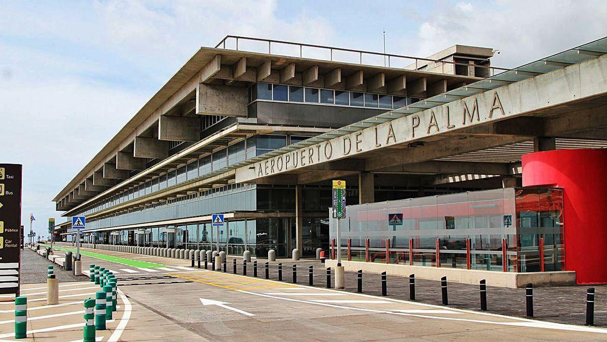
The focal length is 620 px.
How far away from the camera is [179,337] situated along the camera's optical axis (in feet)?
39.7

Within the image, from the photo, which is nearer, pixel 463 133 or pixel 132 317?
pixel 132 317

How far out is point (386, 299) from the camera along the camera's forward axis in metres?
19.1

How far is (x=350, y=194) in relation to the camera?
166 feet

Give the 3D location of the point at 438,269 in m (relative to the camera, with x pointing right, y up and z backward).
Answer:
(5.40, -3.95, -24.97)

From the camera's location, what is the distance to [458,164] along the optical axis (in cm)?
3919

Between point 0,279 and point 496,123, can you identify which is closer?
point 0,279

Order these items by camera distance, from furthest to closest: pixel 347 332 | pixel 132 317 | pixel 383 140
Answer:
pixel 383 140 > pixel 132 317 > pixel 347 332

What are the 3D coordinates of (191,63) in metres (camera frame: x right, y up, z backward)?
(-8.24, 7.92, -45.88)

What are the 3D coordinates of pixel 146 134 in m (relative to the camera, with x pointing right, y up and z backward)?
(-17.35, 4.09, -69.12)

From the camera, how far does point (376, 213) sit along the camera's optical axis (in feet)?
99.0

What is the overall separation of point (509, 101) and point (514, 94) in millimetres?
316

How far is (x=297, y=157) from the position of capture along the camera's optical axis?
37531 mm

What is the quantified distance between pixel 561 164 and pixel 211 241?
4205 centimetres

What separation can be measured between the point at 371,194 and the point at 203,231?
91.4 feet

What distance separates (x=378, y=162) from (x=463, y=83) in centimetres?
2200

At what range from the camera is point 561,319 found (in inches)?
551

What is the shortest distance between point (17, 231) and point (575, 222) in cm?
1858

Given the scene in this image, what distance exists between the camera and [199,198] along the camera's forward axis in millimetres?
63250

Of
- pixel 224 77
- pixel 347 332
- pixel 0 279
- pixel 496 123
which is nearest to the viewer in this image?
pixel 347 332

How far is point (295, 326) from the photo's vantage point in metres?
13.6

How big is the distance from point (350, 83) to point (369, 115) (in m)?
3.13

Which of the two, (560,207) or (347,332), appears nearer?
(347,332)
